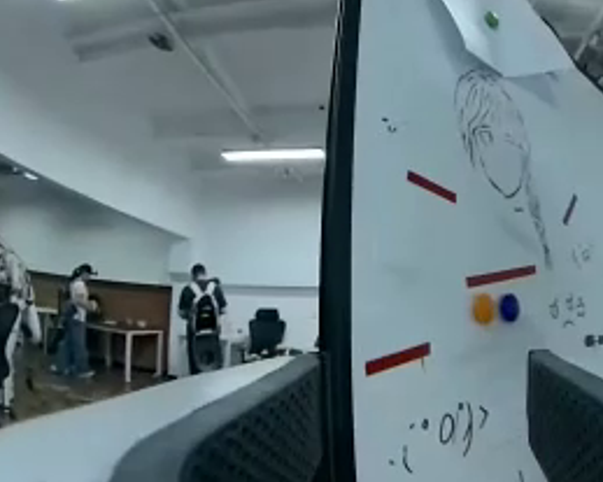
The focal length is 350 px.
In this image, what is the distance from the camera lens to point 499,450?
28.4 cm

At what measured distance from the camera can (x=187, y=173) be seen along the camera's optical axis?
17.565 ft

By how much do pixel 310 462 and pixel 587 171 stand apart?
25.92 inches

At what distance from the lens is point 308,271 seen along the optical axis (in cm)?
476.4

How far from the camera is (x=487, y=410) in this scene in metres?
0.29

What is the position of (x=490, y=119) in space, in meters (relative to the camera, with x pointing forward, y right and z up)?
(0.374, 0.229, 0.150)

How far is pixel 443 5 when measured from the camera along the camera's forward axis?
1.239 ft

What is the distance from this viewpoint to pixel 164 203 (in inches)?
199.43

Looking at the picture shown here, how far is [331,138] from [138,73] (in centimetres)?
426.9

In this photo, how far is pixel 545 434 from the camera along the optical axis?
0.238ft

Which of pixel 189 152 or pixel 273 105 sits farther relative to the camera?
pixel 189 152

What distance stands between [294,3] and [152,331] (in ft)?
13.88

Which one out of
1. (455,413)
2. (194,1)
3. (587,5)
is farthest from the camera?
(194,1)

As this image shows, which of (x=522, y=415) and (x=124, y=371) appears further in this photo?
(x=124, y=371)

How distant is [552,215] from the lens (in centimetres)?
39.6

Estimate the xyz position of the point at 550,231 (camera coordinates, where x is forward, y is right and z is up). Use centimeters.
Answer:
(38.5, 32.3, 0.3)

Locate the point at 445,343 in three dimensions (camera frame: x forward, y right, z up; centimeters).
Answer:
(28.6, 11.9, -9.3)

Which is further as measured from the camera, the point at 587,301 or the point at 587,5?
the point at 587,5

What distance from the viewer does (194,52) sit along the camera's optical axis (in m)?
2.97

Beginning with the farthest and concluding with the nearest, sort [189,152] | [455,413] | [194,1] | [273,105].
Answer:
[189,152]
[273,105]
[194,1]
[455,413]

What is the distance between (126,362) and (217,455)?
17.410 feet

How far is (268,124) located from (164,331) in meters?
3.12

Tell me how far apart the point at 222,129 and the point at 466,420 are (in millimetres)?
4784
